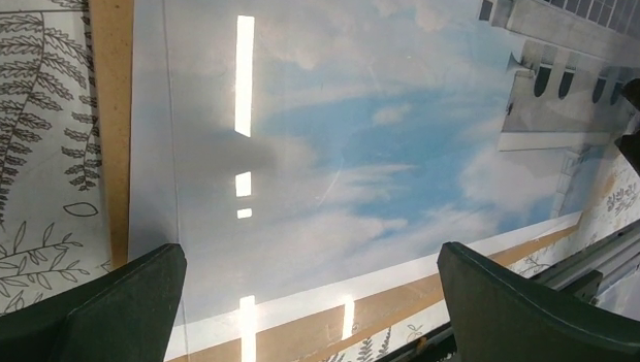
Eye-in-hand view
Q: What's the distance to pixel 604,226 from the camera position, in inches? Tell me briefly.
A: Pixel 604,226 is at a depth of 18.9 in.
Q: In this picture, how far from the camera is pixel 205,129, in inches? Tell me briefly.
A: The camera sees pixel 205,129 at a depth of 5.7 in.
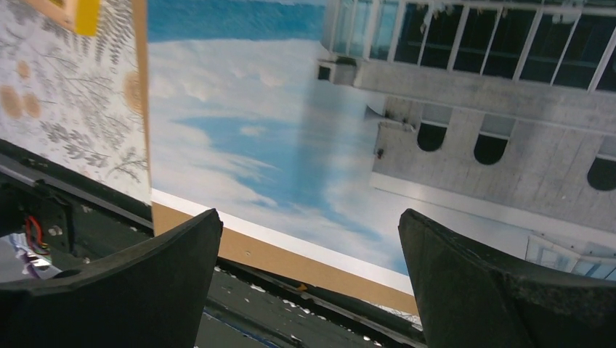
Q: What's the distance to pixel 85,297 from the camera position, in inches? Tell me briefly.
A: Pixel 85,297 is at a depth of 2.4 in.
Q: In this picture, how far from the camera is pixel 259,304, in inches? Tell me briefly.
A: The camera sees pixel 259,304 at a depth of 12.0 in.
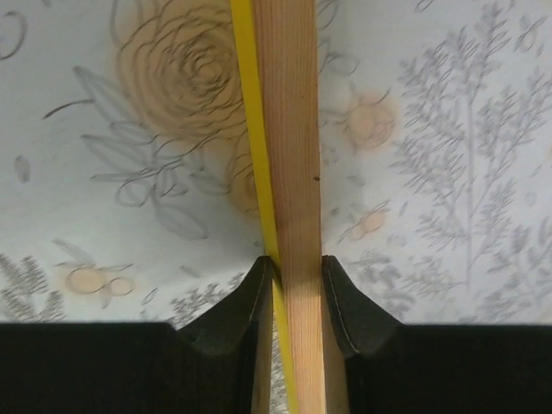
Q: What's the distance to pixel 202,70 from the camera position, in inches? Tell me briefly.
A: Pixel 202,70 is at a depth of 4.2 in.
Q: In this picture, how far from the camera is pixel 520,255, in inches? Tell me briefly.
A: The camera sees pixel 520,255 at a depth of 8.5 in.
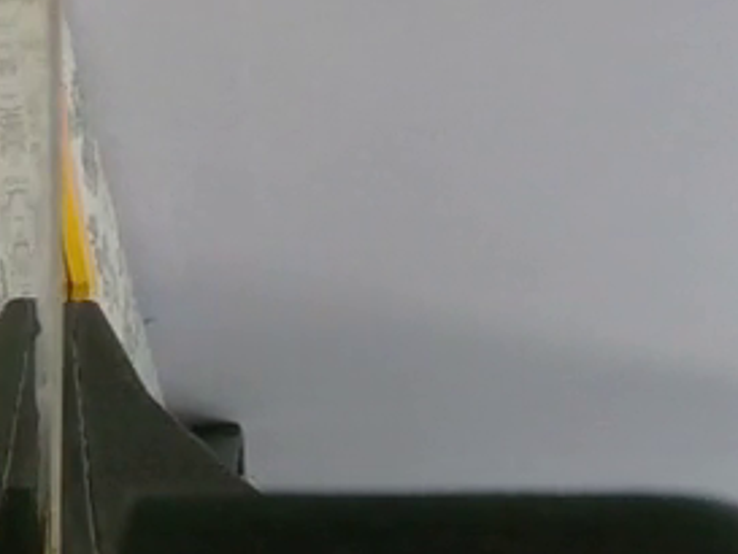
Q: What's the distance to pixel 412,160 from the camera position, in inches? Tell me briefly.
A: Pixel 412,160 is at a depth of 26.3 in.
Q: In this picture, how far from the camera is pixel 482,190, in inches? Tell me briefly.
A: The camera sees pixel 482,190 at a depth of 27.4 in.
